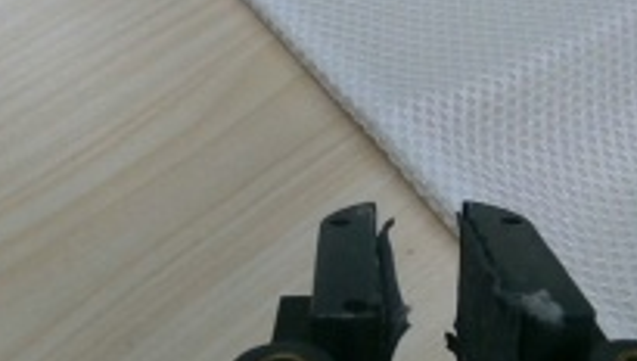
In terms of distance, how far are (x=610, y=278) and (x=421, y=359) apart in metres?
0.053

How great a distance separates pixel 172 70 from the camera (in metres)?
0.219

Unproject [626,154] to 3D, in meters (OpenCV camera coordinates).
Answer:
(0.087, -0.008, 0.185)

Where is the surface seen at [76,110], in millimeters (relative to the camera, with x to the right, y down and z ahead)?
(-74, -21, 213)

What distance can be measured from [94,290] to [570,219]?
12.8cm

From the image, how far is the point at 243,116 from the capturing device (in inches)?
8.14

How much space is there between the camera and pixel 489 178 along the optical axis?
184mm

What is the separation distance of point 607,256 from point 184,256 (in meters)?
0.112

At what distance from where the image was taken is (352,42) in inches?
8.38

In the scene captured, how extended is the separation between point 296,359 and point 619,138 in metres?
0.150

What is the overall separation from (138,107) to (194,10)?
4.3cm

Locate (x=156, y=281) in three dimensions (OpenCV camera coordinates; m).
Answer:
(-0.042, 0.027, 0.180)

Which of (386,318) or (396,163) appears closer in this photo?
(386,318)

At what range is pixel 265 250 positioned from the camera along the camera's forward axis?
18.3 cm

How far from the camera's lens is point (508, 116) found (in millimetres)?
194

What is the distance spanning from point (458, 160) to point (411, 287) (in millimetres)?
40

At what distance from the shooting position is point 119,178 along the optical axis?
0.198 metres

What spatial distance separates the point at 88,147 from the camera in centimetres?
20.4

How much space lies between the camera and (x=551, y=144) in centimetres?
18.8

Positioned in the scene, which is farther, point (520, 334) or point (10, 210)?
point (10, 210)

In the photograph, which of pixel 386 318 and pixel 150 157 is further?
pixel 150 157
